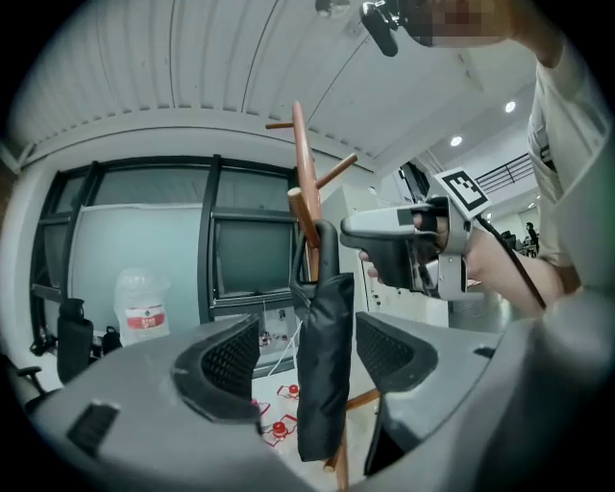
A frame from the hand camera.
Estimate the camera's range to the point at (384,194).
2.15 m
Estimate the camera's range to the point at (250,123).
1.21 m
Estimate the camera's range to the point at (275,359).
1.43 m
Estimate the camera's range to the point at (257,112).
1.20 m
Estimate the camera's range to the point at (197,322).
0.98 m
